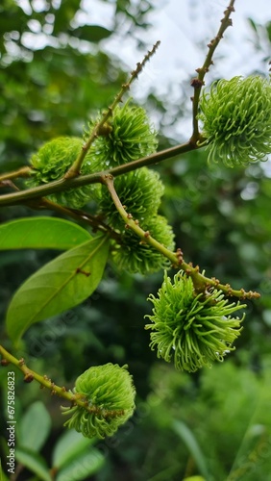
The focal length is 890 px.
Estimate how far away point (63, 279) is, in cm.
52.2
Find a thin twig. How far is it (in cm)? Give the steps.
Pixel: (176, 255)
Edge pixels: (103, 182), (255, 297)
Apparent span = √((255 - 103)² + (297 - 182)²) = 191 px
True span ≈ 8.4 cm
Distance = focal length × true span / apparent span = 890 × 8.4 / 191 = 39.1 cm
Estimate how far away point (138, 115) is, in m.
0.480
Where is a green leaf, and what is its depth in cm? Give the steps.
Pixel: (58, 286)
Edge pixels: (7, 327), (108, 244)
Apparent span = √((108 - 7)² + (327 - 244)²) = 131 px
True span ≈ 7.7 cm
Distance = focal length × true span / apparent span = 890 × 7.7 / 131 = 52.3 cm
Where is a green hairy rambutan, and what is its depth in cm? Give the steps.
Pixel: (191, 324)
Edge pixels: (150, 294), (227, 352)
Apparent span = √((227 - 150)² + (352 - 294)²) = 96 px
True span ≈ 4.4 cm
Distance = focal length × true span / apparent span = 890 × 4.4 / 96 = 40.8 cm
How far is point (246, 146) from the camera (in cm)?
43.4
